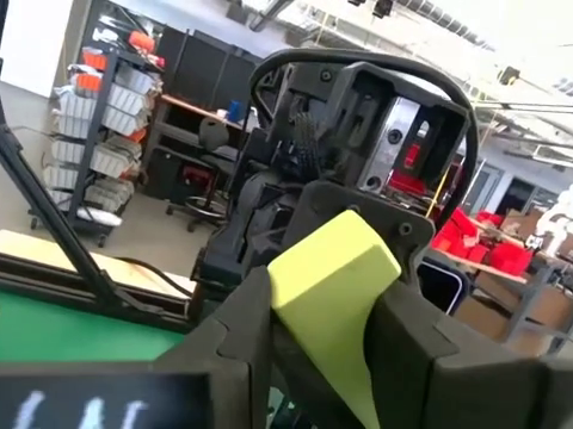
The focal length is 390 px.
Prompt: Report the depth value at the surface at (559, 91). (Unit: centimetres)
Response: Somewhere near 457.7 centimetres.

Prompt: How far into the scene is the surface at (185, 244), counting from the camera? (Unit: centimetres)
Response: That's 297.4 centimetres.

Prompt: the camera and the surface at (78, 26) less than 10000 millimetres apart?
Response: Yes

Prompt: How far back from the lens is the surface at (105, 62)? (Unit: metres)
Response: Approximately 2.130 metres.

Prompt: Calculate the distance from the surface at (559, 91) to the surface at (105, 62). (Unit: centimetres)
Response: Straight line: 487.5 centimetres.

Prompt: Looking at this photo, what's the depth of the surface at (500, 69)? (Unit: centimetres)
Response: Close to 458.8 centimetres.

